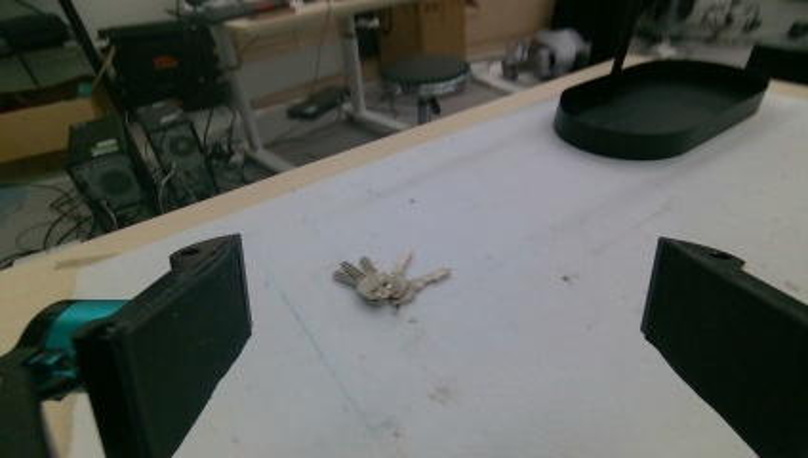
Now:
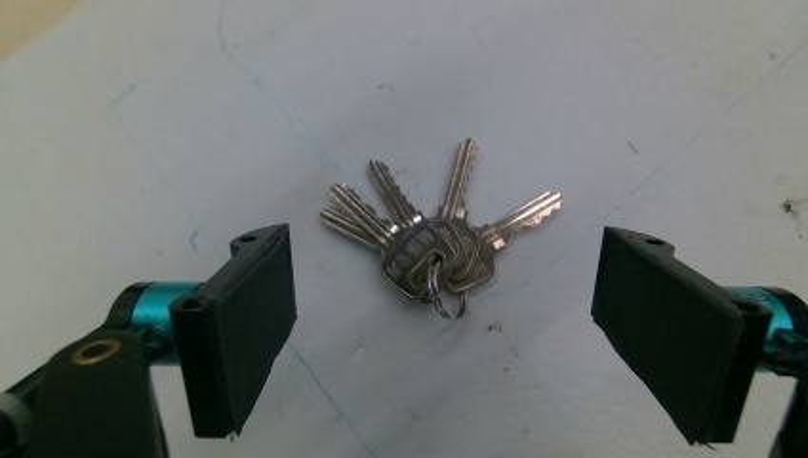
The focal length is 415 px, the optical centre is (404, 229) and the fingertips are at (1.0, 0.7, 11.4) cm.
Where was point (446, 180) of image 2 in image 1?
[396, 263]
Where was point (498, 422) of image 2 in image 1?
[409, 362]
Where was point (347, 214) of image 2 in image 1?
[346, 272]
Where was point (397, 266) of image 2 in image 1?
[365, 289]
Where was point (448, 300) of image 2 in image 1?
[389, 307]
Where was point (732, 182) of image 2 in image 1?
[537, 269]
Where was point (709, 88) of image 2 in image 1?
[524, 238]
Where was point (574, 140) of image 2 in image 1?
[460, 252]
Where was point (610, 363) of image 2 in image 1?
[478, 338]
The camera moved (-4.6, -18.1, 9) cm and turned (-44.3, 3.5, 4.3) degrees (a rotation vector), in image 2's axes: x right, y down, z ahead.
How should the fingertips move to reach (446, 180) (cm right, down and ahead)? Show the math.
Same point in image 1: (396, 263)
Lens distortion: small
With the camera's turn undone = (396, 263) rotated by (44.3, -3.5, -4.3) degrees = (351, -113)
Parallax in y = -113 - 180 = -293 px
Pixels from centre = -113 - 229 = -342 px
Depth = (focal length * move down - pixels from centre * move ahead) / parallax = (415 * (-18.1) - (-342) * 9) / (-293) = (-7511.5 - (-3078)) / (-293) = -4433.5 / (-293) = 15.1 cm
Right of the camera = (x - centre x) * depth / focal length = (446 - 404) * 15.1 / 415 = 1.5 cm
Down from the camera = (y - centre y) * depth / focal length = (180 - 229) * 15.1 / 415 = -1.8 cm
From the fingertips = (right, down, depth) - fingertips = (1.5, -1.8, 15.1) - (1.0, 0.7, 11.4) = (0.5, -2.5, 3.7) cm
Between the fingers? no
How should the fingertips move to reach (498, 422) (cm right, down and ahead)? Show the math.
Same point in image 1: (409, 362)
Lens distortion: small
With the camera's turn undone = (409, 362) rotated by (44.3, -3.5, -4.3) degrees = (379, 22)
Parallax in y = 22 - 422 = -400 px
Pixels from centre = 22 - 229 = -207 px
Depth = (focal length * move down - pixels from centre * move ahead) / parallax = (415 * (-18.1) - (-207) * 9) / (-400) = (-7511.5 - (-1863)) / (-400) = -5648.5 / (-400) = 14.1 cm
Right of the camera = (x - centre x) * depth / focal length = (498 - 404) * 14.1 / 415 = 3.2 cm
Down from the camera = (y - centre y) * depth / focal length = (422 - 229) * 14.1 / 415 = 6.6 cm
From the fingertips = (right, down, depth) - fingertips = (3.2, 6.6, 14.1) - (1.0, 0.7, 11.4) = (2.2, 5.9, 2.7) cm
Between the fingers? no
